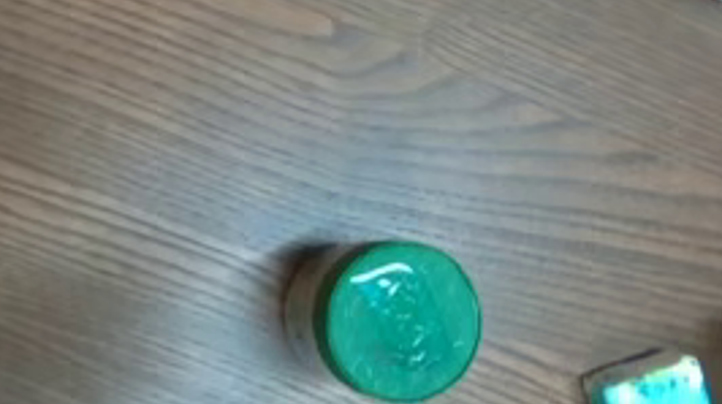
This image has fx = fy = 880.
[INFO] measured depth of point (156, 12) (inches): 16.6
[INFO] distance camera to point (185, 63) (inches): 16.7
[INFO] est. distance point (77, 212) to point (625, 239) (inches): 11.1
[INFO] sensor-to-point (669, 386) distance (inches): 17.7
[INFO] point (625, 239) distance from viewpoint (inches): 19.0
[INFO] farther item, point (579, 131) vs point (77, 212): point (579, 131)
